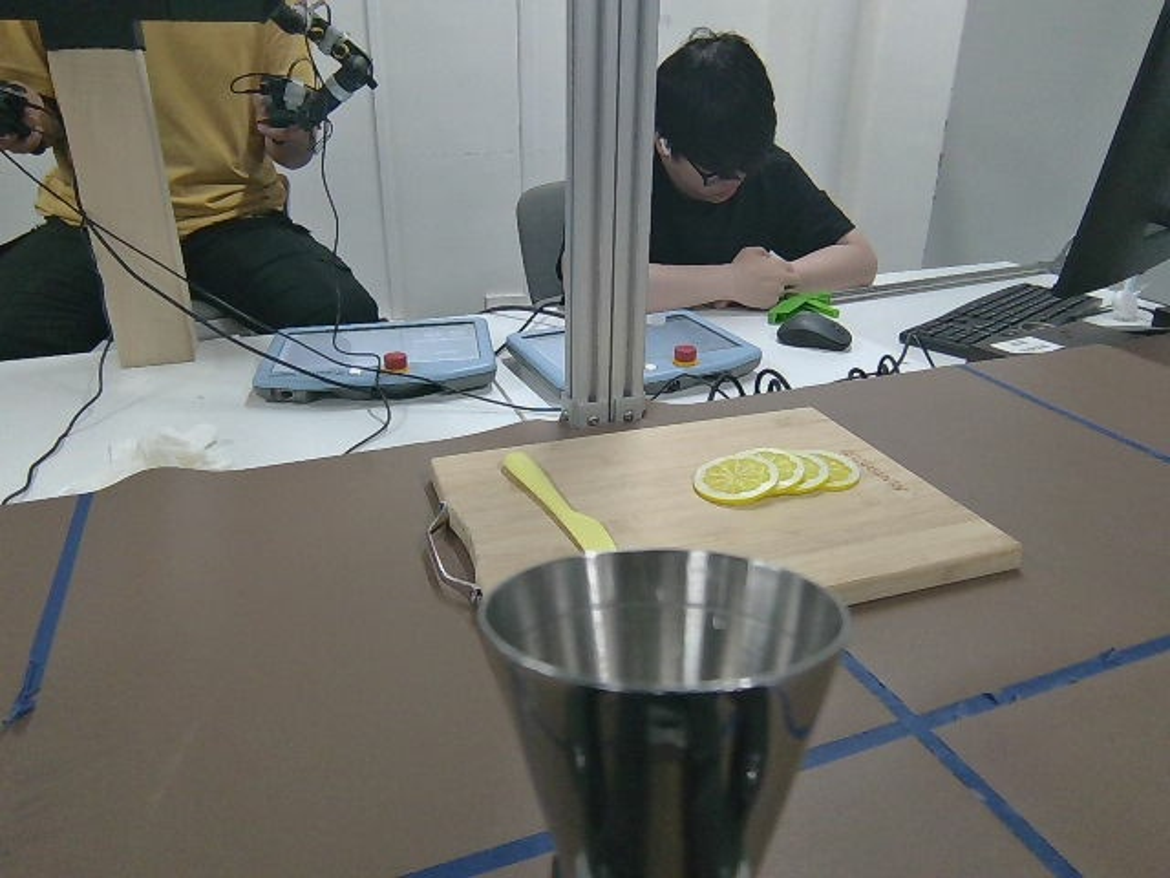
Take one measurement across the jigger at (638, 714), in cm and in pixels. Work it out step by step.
True span ≈ 3.7 cm
Opposite edges: (512, 714), (816, 714)
Span in pixels = 816 − 512 = 304 px
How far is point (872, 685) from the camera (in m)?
0.433
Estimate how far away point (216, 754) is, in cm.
38.8
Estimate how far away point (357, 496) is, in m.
0.610
